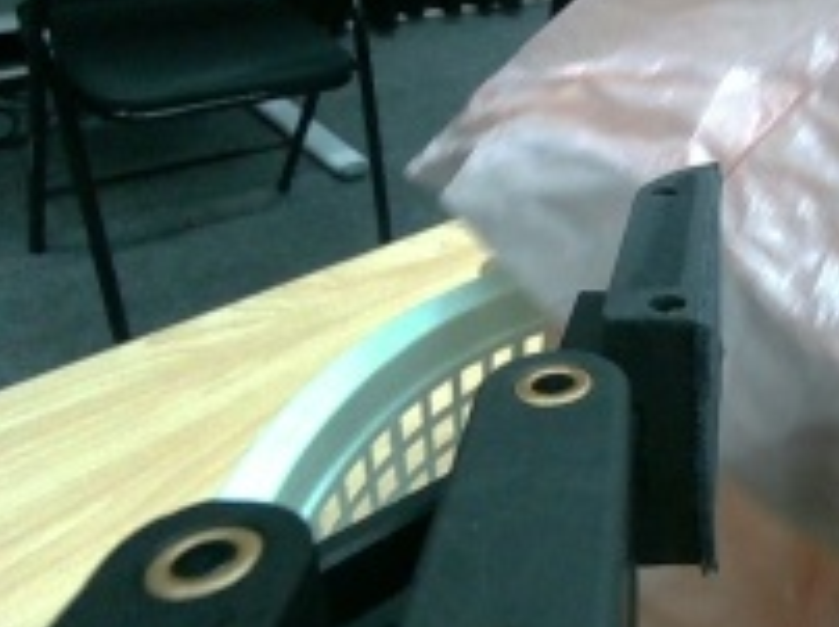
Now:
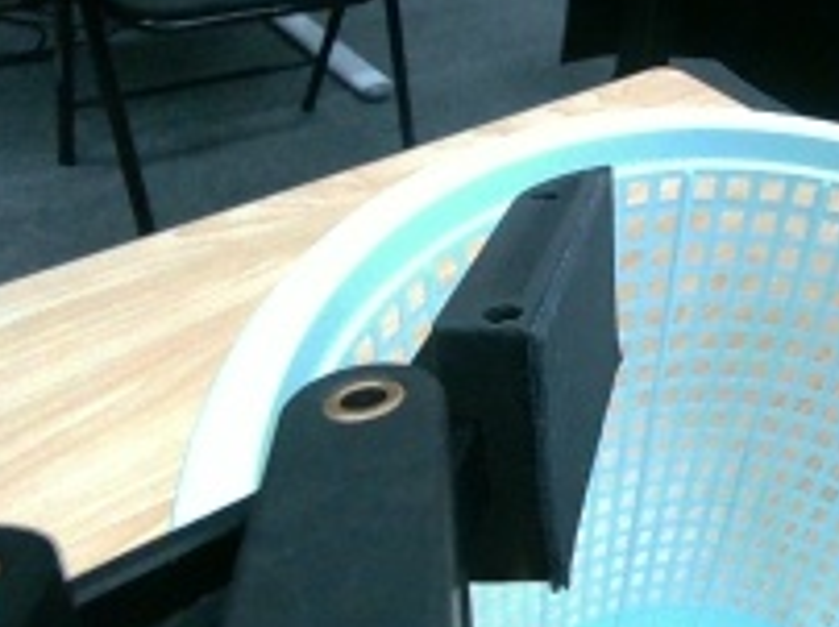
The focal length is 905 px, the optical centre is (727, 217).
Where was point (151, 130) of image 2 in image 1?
[123, 215]
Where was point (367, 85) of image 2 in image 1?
[343, 164]
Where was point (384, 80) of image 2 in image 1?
[360, 160]
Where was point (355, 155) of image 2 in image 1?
[329, 240]
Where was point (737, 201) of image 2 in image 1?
hidden
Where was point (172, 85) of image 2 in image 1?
[146, 169]
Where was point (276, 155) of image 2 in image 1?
[250, 238]
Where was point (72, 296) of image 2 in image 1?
[41, 412]
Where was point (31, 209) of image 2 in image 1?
out of view
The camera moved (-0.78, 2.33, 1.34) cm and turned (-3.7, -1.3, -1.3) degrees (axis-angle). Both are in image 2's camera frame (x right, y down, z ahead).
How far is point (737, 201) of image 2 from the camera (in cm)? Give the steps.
Same point in image 1: hidden, so can't triangulate
Depth ~ 28.6 cm
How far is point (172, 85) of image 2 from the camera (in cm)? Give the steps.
Same point in image 1: (146, 169)
Lens distortion: small
Corrected for the turn = (146, 169) rotated by (3.7, 1.3, 1.3) degrees = (173, 98)
Shift in y = 98 - 85 = 13 px
Pixels from centre = 98 - 217 = -119 px
Depth = (focal length * move down - pixels from centre * move ahead) / shift = (905 * 2.33 - (-119) * 1.34) / 13 = (2108.65 - (-159.46)) / 13 = 2268.11 / 13 = 174.5 cm
